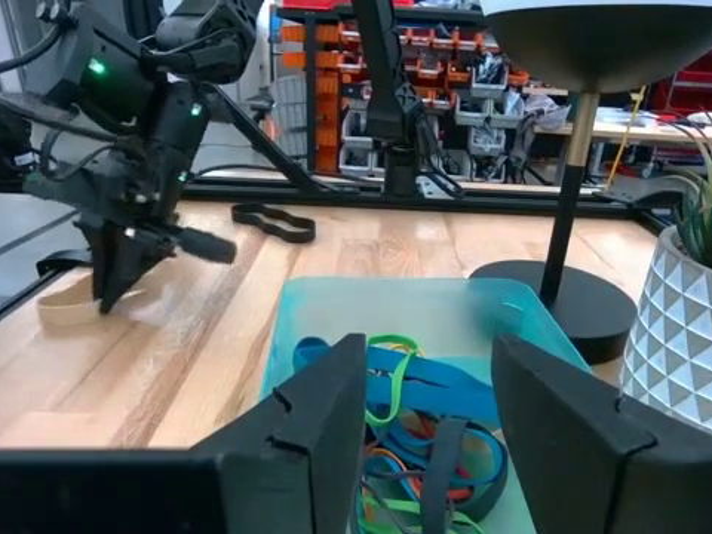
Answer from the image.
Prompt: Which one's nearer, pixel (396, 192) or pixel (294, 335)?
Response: pixel (294, 335)

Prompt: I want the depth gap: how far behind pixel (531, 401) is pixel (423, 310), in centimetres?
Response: 29.9 cm

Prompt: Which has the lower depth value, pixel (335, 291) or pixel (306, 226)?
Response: pixel (335, 291)

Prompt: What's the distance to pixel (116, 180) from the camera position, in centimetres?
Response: 37.9 cm

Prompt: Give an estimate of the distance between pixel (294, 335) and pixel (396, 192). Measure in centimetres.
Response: 43.4 cm

